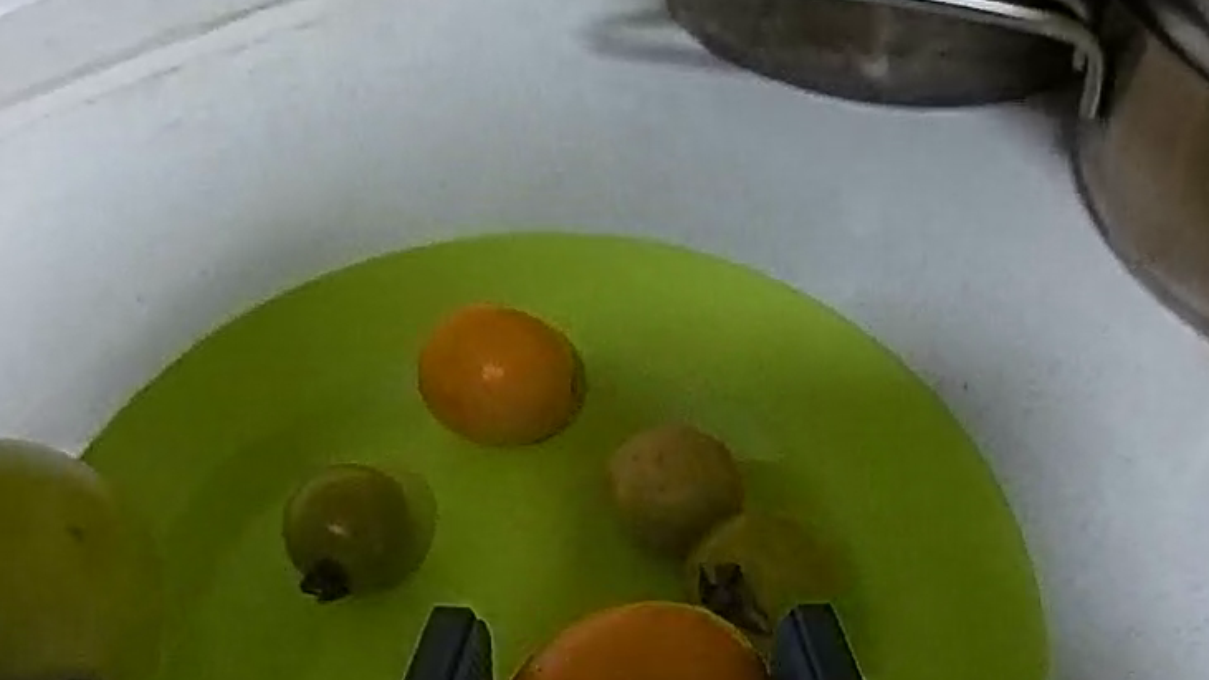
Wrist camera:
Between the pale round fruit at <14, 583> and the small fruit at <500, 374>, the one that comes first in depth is the pale round fruit.
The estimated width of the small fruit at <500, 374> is 1.5 inches.
